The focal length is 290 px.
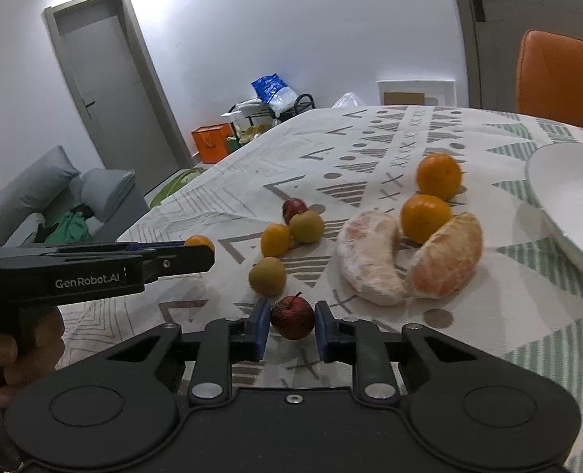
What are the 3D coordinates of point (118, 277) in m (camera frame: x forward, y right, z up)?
(0.122, -0.082, -0.019)

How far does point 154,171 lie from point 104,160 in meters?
0.543

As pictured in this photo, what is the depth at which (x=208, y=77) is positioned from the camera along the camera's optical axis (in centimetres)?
211.4

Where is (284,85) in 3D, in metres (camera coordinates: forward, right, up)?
(1.804, -0.051, 1.021)

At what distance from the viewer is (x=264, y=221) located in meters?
0.276

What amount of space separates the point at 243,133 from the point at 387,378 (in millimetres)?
2223

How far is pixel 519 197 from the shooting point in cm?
19.9

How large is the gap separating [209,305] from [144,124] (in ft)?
8.851

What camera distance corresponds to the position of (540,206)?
140 mm

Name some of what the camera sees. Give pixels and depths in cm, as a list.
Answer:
- small red apple (293, 317): 12.5 cm

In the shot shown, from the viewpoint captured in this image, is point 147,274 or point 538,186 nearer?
point 147,274

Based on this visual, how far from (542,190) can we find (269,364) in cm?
23.5

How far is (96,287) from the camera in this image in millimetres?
114

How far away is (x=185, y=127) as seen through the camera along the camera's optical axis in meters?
2.551

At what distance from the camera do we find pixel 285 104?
1.721 m

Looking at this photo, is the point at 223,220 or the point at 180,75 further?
the point at 180,75

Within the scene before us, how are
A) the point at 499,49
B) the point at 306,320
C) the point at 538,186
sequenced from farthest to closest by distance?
1. the point at 499,49
2. the point at 538,186
3. the point at 306,320

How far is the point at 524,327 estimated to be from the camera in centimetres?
12.3
